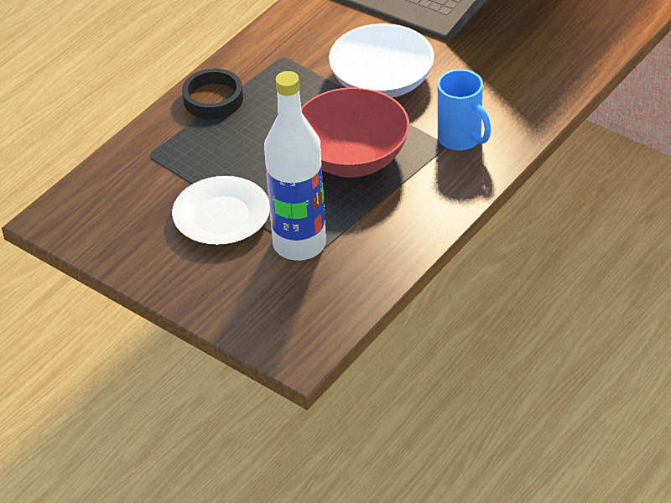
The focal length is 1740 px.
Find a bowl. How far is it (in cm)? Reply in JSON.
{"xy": [382, 59], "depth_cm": 275.4}
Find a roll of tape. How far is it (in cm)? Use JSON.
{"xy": [214, 108], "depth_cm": 266.2}
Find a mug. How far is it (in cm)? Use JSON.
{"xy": [461, 111], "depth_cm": 255.0}
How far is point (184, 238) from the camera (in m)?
2.500
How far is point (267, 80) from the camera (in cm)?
273.6
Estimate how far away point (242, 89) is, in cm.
272.4
